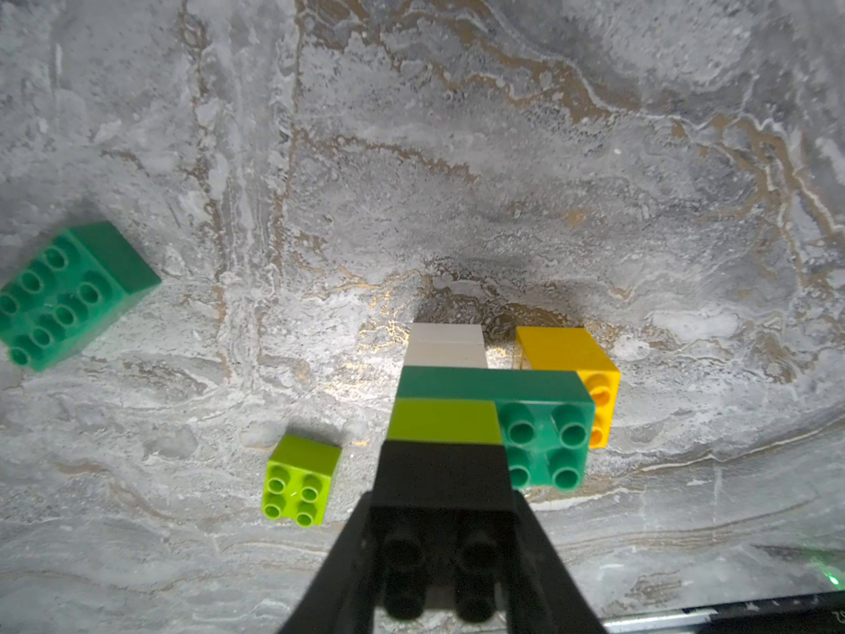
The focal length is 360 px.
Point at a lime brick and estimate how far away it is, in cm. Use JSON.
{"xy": [303, 460], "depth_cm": 17.1}
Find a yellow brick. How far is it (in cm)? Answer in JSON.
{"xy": [550, 348], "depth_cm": 14.5}
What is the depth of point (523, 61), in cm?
12.8
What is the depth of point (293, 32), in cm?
12.5
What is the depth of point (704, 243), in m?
0.148
